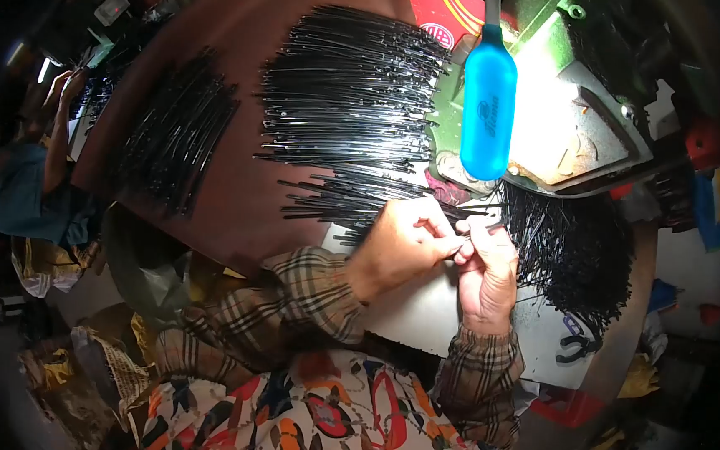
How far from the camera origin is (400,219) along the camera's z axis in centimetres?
23.4

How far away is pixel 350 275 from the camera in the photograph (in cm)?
21.5

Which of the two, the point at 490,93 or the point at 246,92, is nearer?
the point at 490,93

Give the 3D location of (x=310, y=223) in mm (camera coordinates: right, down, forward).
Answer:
(-61, -2, 311)

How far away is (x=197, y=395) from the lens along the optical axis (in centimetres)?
15.1

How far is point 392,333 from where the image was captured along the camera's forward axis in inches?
11.88

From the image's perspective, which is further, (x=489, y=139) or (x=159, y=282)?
(x=159, y=282)

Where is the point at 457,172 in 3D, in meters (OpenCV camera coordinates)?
(0.122, -0.067, 0.302)

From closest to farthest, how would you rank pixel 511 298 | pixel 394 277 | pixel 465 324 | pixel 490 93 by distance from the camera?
1. pixel 490 93
2. pixel 394 277
3. pixel 511 298
4. pixel 465 324

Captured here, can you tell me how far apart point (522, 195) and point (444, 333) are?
0.758 ft

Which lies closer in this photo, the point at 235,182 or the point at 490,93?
the point at 490,93

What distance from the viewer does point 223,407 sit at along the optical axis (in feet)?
0.491

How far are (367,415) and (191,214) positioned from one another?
1.101ft

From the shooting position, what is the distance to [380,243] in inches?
8.68

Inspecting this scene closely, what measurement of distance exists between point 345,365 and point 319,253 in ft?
0.625

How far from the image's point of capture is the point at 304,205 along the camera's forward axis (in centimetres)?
30.9

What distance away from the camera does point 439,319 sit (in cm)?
30.9

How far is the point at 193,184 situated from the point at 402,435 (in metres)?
0.404

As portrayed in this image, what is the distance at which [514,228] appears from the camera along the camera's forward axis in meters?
0.327

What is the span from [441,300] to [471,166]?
0.231 metres

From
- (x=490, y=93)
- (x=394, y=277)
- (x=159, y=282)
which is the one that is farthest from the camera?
(x=159, y=282)

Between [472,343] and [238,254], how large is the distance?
1.015ft

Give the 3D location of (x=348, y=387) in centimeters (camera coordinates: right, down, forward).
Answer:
(-1.3, 19.3, 26.1)
